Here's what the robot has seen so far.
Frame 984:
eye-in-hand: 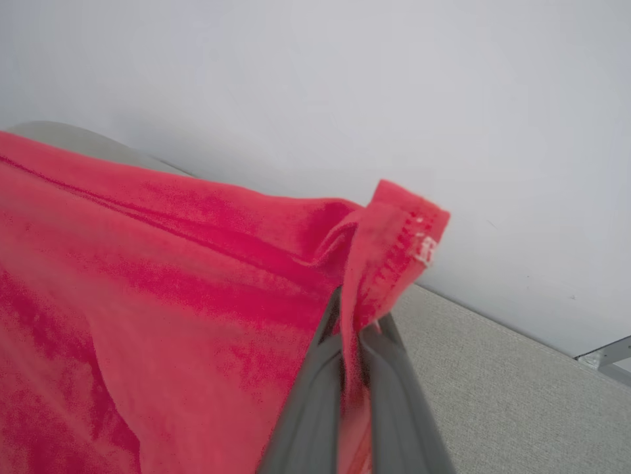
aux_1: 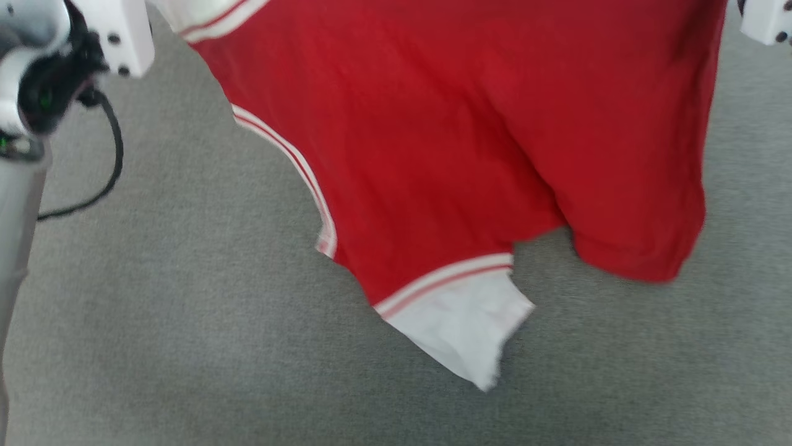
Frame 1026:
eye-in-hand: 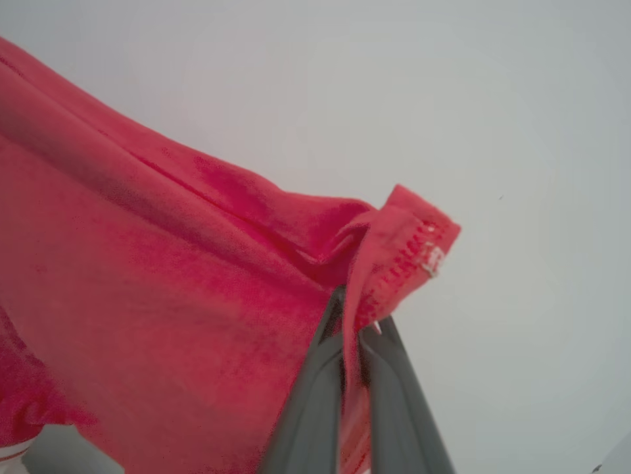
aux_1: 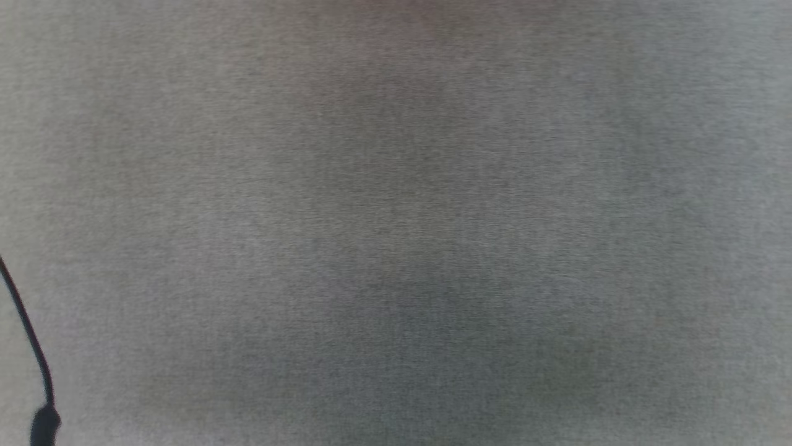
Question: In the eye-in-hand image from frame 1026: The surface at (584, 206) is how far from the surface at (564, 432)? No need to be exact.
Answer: 24 cm

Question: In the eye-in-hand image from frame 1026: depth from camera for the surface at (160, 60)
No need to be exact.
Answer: 33 cm

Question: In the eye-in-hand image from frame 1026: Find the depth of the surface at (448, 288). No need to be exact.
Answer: 28 cm

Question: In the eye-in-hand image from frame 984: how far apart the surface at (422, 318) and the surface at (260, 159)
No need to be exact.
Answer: 34 cm

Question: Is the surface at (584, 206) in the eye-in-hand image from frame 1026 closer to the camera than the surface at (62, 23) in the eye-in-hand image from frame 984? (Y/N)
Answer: Y

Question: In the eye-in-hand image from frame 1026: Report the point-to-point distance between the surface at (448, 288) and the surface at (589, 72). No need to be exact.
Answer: 28 cm

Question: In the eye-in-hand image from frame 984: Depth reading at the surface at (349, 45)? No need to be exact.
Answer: 30 cm

